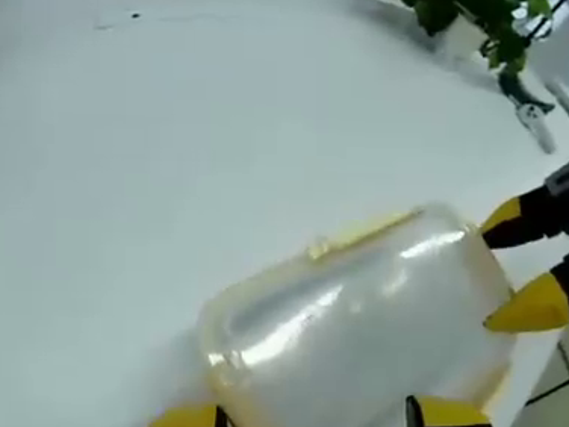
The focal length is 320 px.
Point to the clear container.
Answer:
(351, 349)

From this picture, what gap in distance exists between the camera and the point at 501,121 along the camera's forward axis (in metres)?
0.522

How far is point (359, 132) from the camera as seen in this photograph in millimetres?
319

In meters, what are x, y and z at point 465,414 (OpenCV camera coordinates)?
(0.055, 0.061, 0.073)

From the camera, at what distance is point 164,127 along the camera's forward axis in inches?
9.63

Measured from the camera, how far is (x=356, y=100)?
35.1 cm

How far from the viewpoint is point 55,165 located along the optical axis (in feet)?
0.646

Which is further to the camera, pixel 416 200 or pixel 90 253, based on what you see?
pixel 416 200

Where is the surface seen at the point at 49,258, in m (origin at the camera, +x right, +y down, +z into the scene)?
(-0.153, 0.023, 0.164)

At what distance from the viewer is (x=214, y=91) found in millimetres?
285

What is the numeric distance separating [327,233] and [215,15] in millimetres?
343

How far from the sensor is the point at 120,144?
22.4 cm

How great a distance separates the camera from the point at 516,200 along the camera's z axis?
17.3 cm

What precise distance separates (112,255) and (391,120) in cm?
32.0

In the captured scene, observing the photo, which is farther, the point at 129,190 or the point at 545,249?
the point at 545,249

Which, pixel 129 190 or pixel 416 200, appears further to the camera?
pixel 416 200

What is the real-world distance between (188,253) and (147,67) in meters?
0.207

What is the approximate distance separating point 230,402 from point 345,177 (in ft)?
0.702
